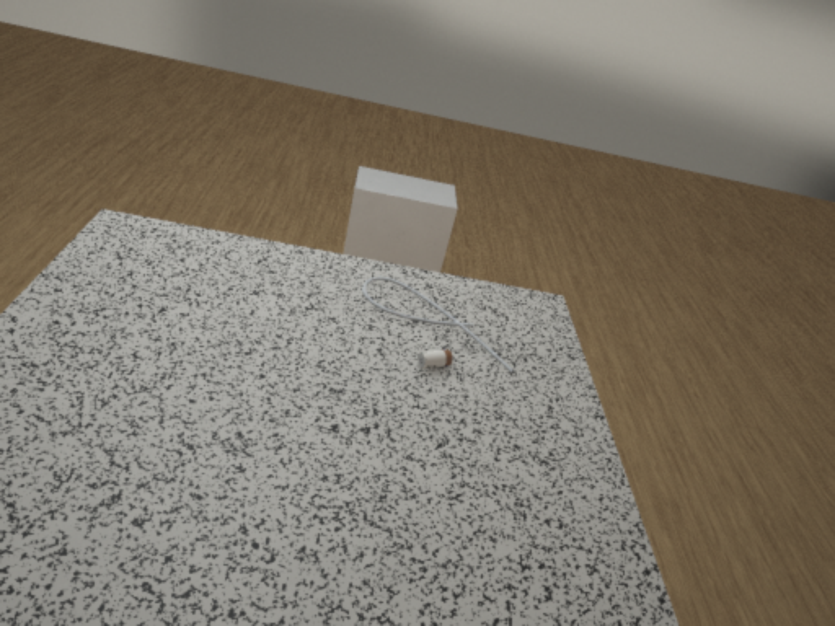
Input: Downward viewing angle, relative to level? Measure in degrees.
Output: about 33 deg
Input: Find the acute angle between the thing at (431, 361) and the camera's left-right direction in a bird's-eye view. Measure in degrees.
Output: about 24 deg
